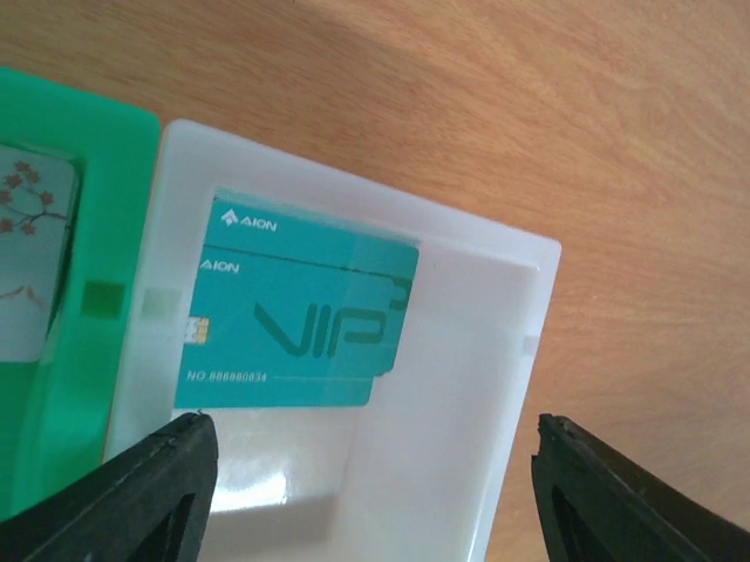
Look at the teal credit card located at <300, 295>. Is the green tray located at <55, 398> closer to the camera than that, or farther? closer
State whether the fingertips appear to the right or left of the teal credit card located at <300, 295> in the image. right
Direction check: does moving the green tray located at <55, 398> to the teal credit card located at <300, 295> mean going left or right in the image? right
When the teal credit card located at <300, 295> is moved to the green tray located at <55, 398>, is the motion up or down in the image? down
